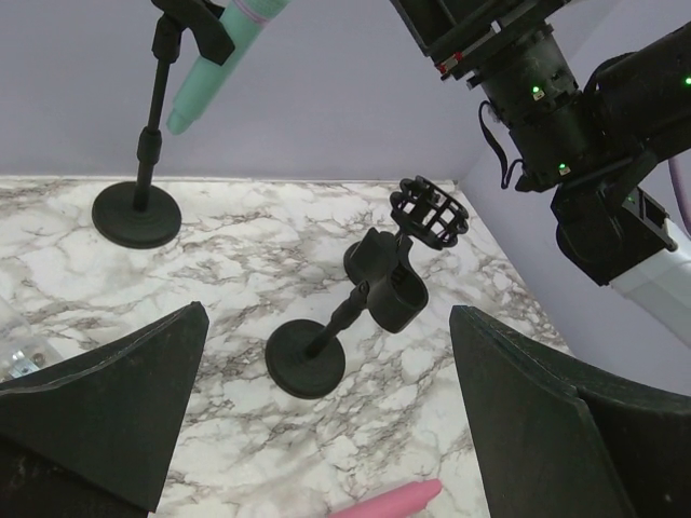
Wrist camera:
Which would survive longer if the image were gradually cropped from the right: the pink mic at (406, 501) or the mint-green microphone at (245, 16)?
The mint-green microphone.
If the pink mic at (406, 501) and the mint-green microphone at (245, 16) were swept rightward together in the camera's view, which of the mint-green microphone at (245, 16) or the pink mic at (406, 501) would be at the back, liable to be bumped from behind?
The mint-green microphone.
